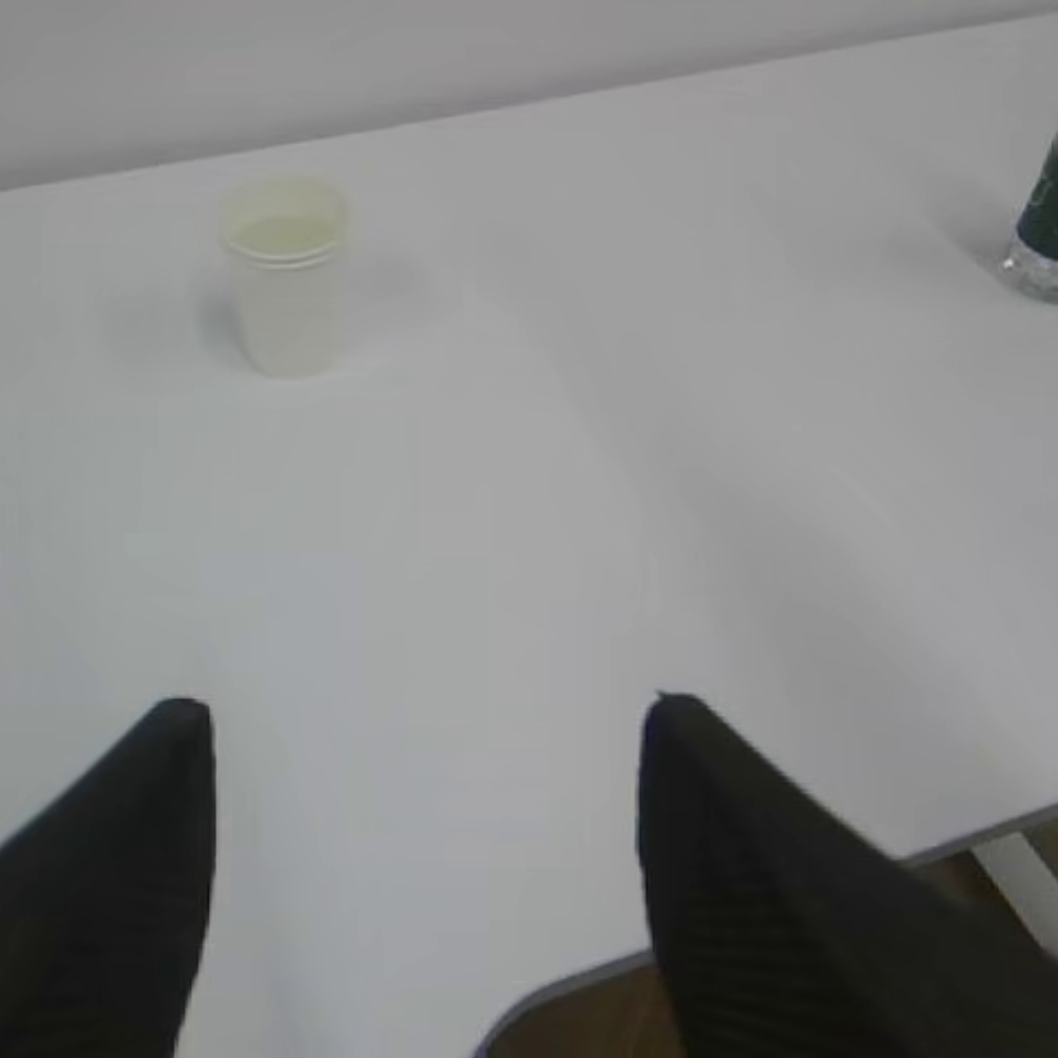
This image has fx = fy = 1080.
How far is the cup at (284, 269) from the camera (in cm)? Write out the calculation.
Real size ≈ 9.9 cm
Edges: (284, 179), (284, 378)
Size in pixels = 378 − 179 = 199 px
Depth = focal length × real size ÷ size in pixels = 1080 × 9.9 ÷ 199 = 53.7 cm
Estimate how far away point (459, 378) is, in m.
0.570
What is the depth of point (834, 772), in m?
0.411
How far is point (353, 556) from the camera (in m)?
0.486
